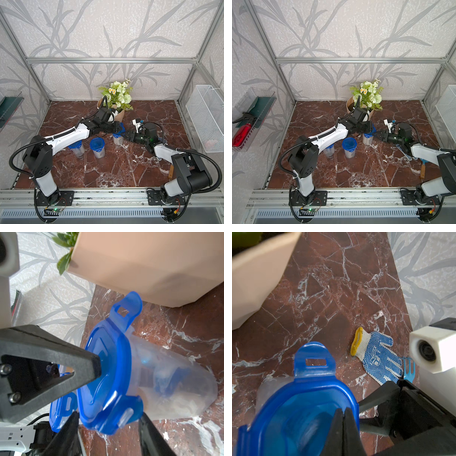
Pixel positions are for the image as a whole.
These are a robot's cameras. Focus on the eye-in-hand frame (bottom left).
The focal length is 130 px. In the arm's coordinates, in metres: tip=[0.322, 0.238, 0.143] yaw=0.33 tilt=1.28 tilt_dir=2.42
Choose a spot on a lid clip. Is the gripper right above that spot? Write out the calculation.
Lid clip: pixel (125, 416)
Where the gripper would land: (107, 416)
Gap right in the image ≈ 0.022 m
Gap up in the image ≈ -0.001 m
Image right, in the arm's axes = (cos(yaw), sin(yaw)) = (cos(0.33), sin(0.33)) = (0.946, 0.324)
Image up, in the arm's axes = (-sin(yaw), cos(yaw)) = (-0.324, 0.946)
Move = gap right · image right + gap up · image up = 0.022 · (0.946, 0.324) + (-0.001) · (-0.324, 0.946) = (0.021, 0.006) m
Target = tip + move = (0.322, 0.238) + (0.021, 0.006) = (0.343, 0.244) m
Length of the move = √(0.021² + 0.006²) = 0.022 m
Lined up (within 0.02 m)? 0.022 ≥ 0.02, so no
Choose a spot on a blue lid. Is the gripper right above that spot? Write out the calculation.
Blue lid: pixel (106, 367)
Where the gripper would land: (107, 416)
Gap right in the image ≈ 0.015 m
Gap up in the image ≈ 0.029 m
Image right, in the arm's axes = (cos(yaw), sin(yaw)) = (cos(0.33), sin(0.33)) = (0.946, 0.324)
Image up, in the arm's axes = (-sin(yaw), cos(yaw)) = (-0.324, 0.946)
Move = gap right · image right + gap up · image up = 0.015 · (0.946, 0.324) + 0.029 · (-0.324, 0.946) = (0.005, 0.032) m
Target = tip + move = (0.322, 0.238) + (0.005, 0.032) = (0.327, 0.270) m
Length of the move = √(0.005² + 0.032²) = 0.032 m
Lined up (within 0.02 m)? 0.032 ≥ 0.02, so no
